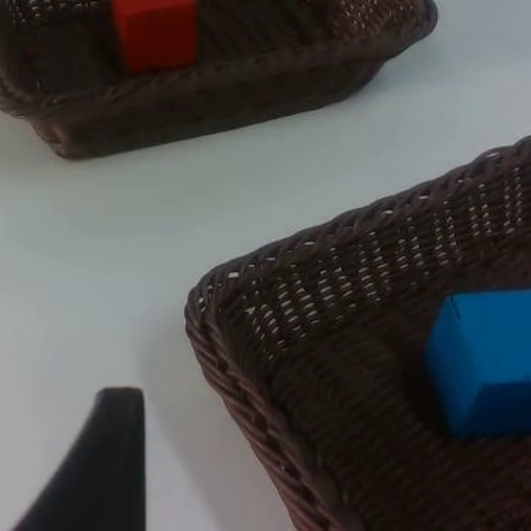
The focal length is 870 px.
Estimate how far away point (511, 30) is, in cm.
65.3
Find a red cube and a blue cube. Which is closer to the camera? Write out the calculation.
Red cube: pixel (155, 3), depth: about 57.2 cm
Blue cube: pixel (507, 367), depth: about 38.9 cm
Comparison: 38.9 < 57.2
Closer to the camera: blue cube
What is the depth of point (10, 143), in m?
0.589
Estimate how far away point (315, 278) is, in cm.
45.0
